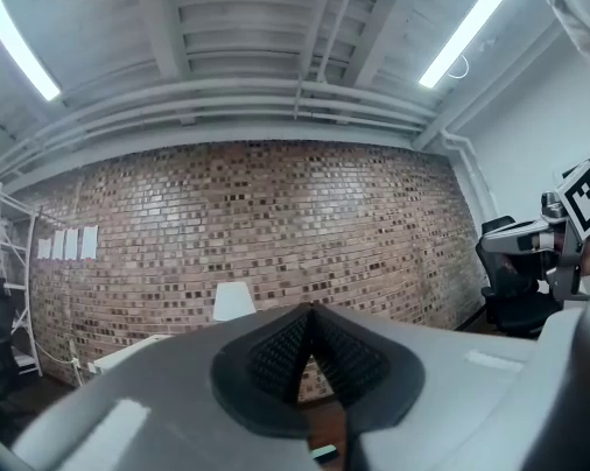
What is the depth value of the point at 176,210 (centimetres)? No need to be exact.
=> Approximately 127 centimetres.
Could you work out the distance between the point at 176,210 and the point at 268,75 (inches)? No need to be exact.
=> That's roughly 62 inches.
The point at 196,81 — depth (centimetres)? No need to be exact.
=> I'd say 98 centimetres.
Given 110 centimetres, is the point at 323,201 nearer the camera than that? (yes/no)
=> No
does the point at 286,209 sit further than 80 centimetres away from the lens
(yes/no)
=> Yes
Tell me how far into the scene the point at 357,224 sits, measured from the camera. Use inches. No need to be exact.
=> Roughly 59 inches.
